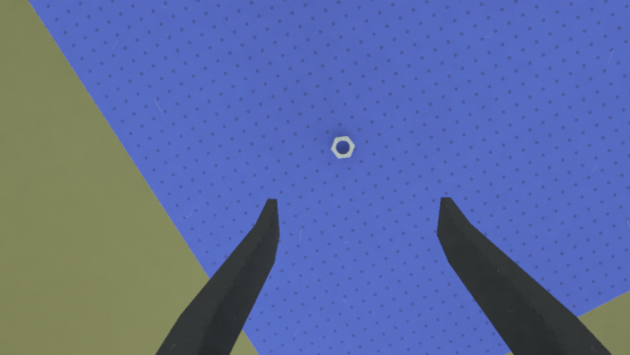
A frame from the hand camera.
Operator: After going 5 inches forward, am I still short of the nut at <346, 154>?
Robot: no
Operator: How far is it, along the gripper's heading, from the fingertips to pixel <294, 181>, in inches? Number only.
Robot: 3.7
Operator: Is the fingertip distance to pixel <37, 112> shorter than 4 inches?
Robot: no
Operator: For alignment with pixel <294, 181>, is a rightward move of the end effector required?
Robot: no
Operator: Figure out whether pixel <510, 184> lies left or right of the hand.
Robot: right
Operator: Tell me the along-axis distance from the gripper's tips to pixel <510, 184>. Give it in inches. Number only.
Robot: 3.7
